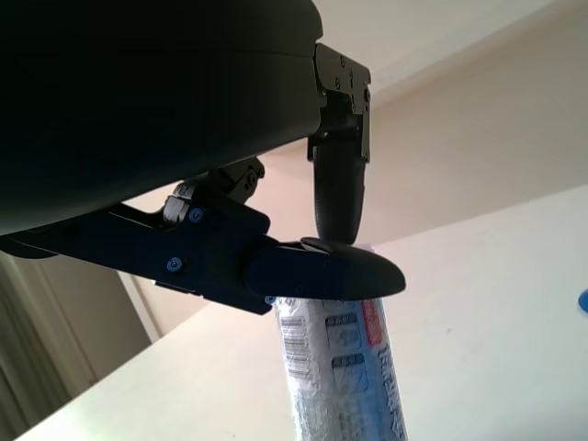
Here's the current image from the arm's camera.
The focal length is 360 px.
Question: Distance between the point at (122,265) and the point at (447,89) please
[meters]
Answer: About 0.59 meters apart.

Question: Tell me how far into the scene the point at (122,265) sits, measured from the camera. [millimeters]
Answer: It's about 75 millimeters away.

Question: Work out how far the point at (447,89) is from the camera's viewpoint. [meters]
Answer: 0.55 meters, roughly.

